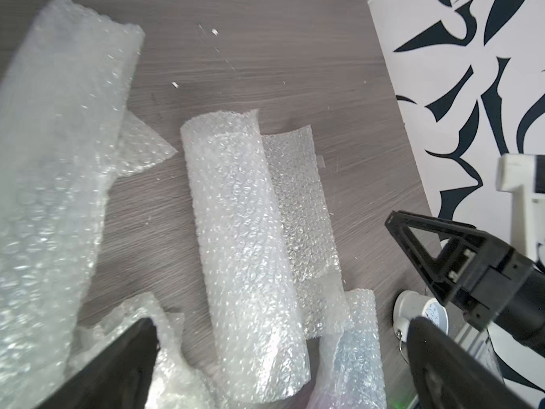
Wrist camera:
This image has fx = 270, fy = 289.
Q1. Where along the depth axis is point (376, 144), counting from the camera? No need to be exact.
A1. Approximately 20 inches.

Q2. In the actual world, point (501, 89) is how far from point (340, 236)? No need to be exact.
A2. Roughly 16 inches.

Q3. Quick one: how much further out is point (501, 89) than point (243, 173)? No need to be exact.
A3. The gap is 8 inches.

